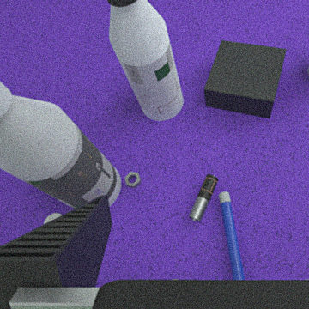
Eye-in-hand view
[request] Is 8.6 cm more than the distance from the fingertips to the bottle located at (37, 142)? Yes or no?
[reply] no
[request] In order to align with the box located at (244, 78), should the arm translate left or right?
[reply] right
[request] Side offset from my fingertips to the pen located at (231, 237), in centimetres?
[reply] right: 2.6
[request] gap between jaw tips and the nut located at (130, 177), in centimetres? Leave out the unit.
[reply] 21.8
[request] Are my fingertips within 20 cm of the battery located at (203, 197)? Yes or no?
[reply] yes
[request] wrist cam: the box located at (244, 78) above or below the jaws' center line, how far
(in centimetres)
[reply] up: 1.7
[request] How far forward of the tool tip is the pen located at (231, 237), along the tool axis, in centimetres? Leave out the unit.
[reply] 11.7
